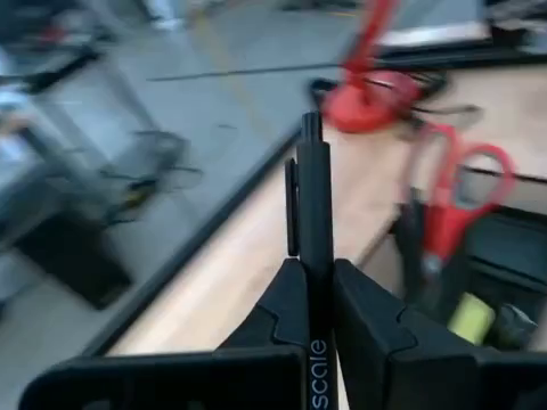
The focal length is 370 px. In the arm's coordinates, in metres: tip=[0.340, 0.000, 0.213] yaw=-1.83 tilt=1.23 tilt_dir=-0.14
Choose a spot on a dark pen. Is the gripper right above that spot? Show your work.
Dark pen: pixel (311, 182)
Where the gripper would land: (319, 273)
Offset right in the picture ≈ 0.006 m (measured in the arm's xy plane; from this camera angle, the point appears left of the landing spot)
Offset up in the picture ≈ 0.013 m
Picture right, in the arm's axes = (cos(yaw), sin(yaw)) = (cos(-1.83), sin(-1.83)) = (-0.256, -0.967)
Picture up, in the arm's axes = (-sin(yaw), cos(yaw)) = (0.967, -0.256)
Move = offset right × picture right + offset up × picture up = 0.006 × (-0.256, -0.967) + 0.013 × (0.967, -0.256) = (0.011, -0.009) m
Goal = tip + move = (0.340, 0.000) + (0.011, -0.009) = (0.351, -0.009) m
Distance to move = √(0.011² + (-0.009)²) = 0.014 m
Lined up (within 0.02 m)? 0.014 < 0.02, so yes
